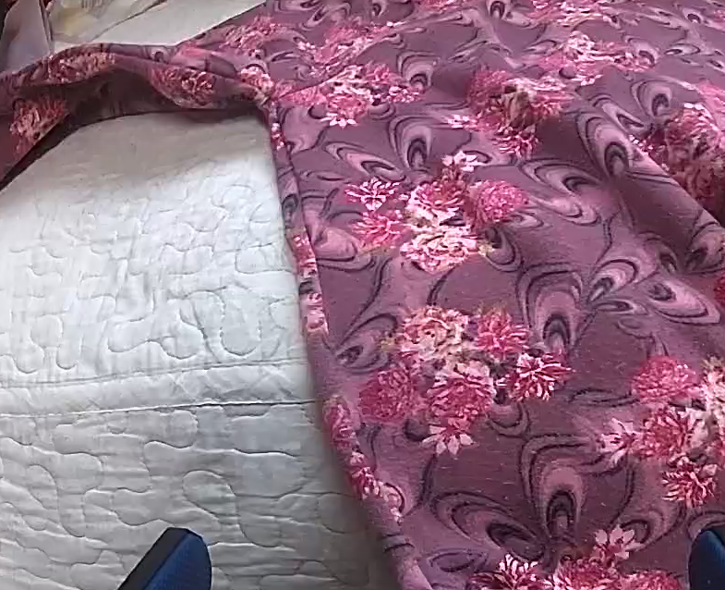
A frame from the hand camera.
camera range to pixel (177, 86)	28.0 cm
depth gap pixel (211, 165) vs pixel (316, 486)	9.1 cm
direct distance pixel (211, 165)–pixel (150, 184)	3.8 cm
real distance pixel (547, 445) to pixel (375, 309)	8.0 cm
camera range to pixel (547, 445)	18.2 cm
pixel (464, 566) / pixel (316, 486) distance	6.0 cm
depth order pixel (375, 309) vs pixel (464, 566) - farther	Pixel (375, 309)
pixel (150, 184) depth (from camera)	29.4 cm
